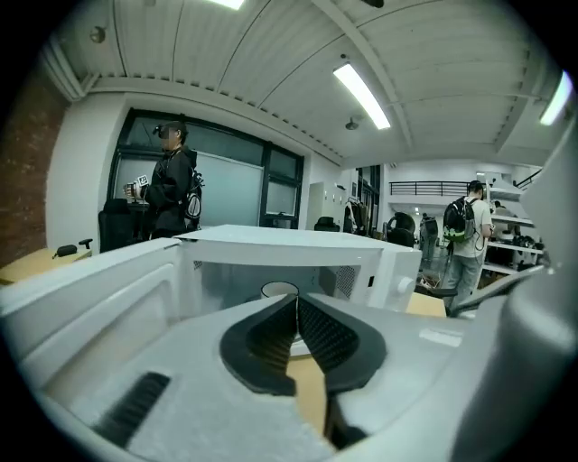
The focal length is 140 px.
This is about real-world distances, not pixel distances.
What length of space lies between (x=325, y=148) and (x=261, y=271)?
323.7 centimetres

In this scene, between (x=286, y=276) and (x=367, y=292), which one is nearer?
(x=367, y=292)

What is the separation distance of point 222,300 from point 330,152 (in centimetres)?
352.1

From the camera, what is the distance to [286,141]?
7.578 feet

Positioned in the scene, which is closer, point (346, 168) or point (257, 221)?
point (257, 221)

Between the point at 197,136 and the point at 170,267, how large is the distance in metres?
2.55

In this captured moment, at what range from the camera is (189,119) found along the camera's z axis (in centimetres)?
147.1

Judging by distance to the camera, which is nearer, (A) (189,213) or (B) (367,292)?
(B) (367,292)

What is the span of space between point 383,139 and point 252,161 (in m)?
2.56

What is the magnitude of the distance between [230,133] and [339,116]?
182.7cm

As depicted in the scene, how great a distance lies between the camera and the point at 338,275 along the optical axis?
30.3 cm

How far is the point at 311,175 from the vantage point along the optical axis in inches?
106.72

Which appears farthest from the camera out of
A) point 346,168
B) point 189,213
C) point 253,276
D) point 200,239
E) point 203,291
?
point 346,168

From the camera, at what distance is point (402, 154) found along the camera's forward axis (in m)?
2.17

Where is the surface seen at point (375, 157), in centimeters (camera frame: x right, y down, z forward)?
(193.9, -168.9, 264.3)

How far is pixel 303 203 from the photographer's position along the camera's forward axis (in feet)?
9.07

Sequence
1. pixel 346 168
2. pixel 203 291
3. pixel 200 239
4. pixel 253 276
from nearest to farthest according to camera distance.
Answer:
pixel 200 239 < pixel 203 291 < pixel 253 276 < pixel 346 168

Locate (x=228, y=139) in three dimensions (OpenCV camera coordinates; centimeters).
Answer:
(-108.4, -156.1, 195.8)

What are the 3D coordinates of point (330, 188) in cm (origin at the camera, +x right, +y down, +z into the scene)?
(74.5, -81.2, 250.5)

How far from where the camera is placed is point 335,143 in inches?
102.98

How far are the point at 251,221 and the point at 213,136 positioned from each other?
161.0cm

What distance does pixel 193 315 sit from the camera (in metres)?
0.17

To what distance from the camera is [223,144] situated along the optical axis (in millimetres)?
1936
